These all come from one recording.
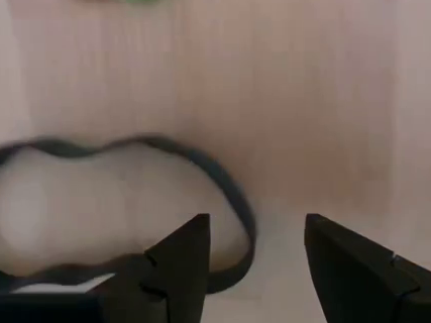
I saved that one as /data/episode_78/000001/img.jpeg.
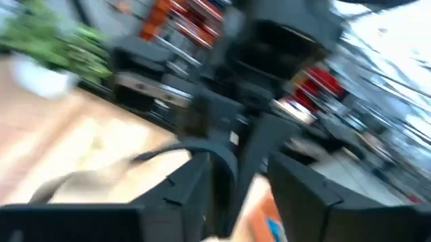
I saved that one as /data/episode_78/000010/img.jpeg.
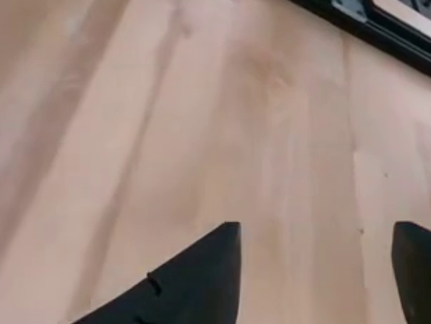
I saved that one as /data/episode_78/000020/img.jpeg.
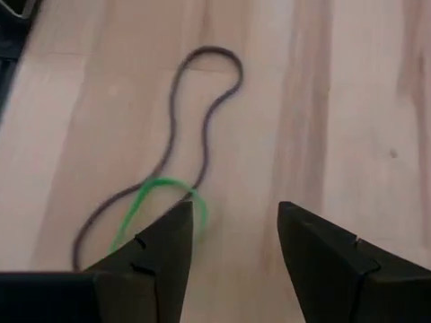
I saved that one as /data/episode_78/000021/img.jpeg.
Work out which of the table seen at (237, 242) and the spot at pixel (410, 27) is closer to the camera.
The table seen at (237, 242)

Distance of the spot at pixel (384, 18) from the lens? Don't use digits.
Sixteen centimetres

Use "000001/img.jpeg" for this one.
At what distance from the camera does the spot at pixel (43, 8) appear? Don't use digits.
Thirteen centimetres

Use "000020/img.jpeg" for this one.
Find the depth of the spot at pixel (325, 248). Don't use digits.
Thirty-three centimetres

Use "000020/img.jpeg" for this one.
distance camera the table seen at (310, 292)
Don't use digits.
Thirty centimetres

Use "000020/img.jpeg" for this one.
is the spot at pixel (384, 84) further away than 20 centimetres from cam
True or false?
True

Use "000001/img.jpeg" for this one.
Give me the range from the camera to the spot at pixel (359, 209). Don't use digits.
Twelve centimetres

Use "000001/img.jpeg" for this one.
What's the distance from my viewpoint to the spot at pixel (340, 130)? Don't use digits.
Eleven centimetres

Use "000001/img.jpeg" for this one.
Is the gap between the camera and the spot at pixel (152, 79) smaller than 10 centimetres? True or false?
False

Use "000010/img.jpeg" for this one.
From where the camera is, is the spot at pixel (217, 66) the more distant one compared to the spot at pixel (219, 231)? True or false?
True

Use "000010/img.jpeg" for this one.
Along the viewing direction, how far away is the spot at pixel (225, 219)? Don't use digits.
Twelve centimetres

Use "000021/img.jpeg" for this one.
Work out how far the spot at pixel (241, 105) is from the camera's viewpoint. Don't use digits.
Fifteen centimetres

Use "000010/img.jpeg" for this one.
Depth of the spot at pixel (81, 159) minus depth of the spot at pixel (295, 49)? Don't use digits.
Twenty-one centimetres

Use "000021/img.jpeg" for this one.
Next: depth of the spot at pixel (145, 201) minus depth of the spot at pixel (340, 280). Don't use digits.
Eight centimetres

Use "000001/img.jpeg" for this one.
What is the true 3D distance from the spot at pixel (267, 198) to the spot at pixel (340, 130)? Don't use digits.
Four centimetres

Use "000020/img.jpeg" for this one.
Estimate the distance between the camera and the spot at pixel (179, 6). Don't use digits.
Forty-three centimetres

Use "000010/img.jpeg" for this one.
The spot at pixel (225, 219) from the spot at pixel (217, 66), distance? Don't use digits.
Ten centimetres

